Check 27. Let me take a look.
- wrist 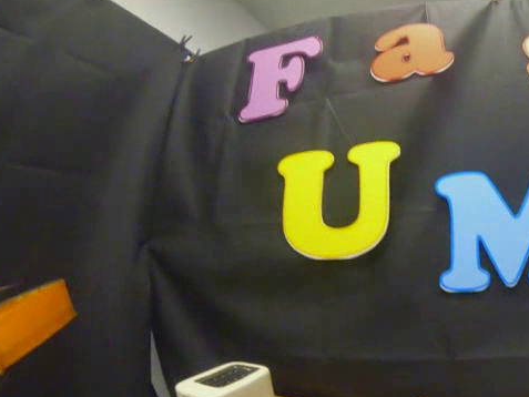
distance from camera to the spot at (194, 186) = 43.5 inches.
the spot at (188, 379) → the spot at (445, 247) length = 25.6 inches.
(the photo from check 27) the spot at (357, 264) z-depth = 32.6 inches.
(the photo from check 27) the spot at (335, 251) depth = 33.8 inches.
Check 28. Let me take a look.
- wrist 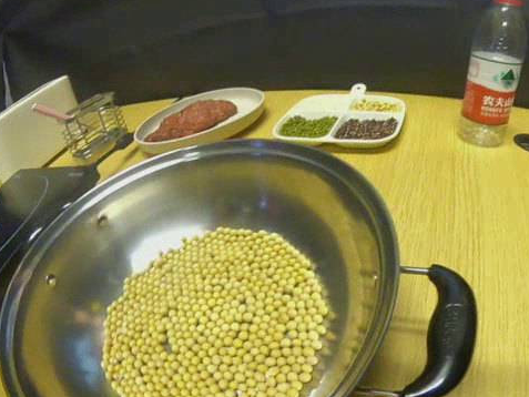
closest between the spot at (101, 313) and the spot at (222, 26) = The spot at (101, 313).
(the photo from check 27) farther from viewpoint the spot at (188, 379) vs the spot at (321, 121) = The spot at (321, 121).
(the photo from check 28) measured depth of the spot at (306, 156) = 10.0 inches.
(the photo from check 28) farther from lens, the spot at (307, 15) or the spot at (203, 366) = The spot at (307, 15).
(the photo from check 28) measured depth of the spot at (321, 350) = 7.2 inches.
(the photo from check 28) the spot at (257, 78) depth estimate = 25.8 inches.
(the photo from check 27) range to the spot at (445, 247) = 28.3 inches.
